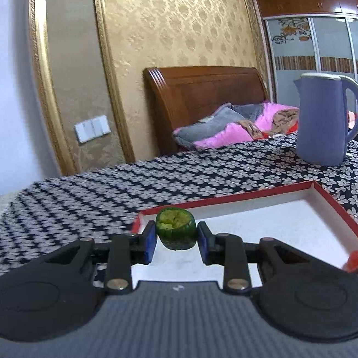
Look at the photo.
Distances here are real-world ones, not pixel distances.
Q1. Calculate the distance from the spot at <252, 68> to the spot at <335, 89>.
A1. approximately 2.082 m

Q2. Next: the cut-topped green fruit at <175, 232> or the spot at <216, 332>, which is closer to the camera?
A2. the spot at <216, 332>

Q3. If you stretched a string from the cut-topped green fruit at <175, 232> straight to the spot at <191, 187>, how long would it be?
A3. approximately 0.315 m

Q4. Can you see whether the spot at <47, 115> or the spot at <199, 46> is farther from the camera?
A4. the spot at <199, 46>

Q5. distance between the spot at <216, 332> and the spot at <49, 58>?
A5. approximately 1.025 m

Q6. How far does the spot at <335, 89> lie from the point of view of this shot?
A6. approximately 0.347 m

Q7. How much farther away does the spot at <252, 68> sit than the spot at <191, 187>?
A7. approximately 1.619 m

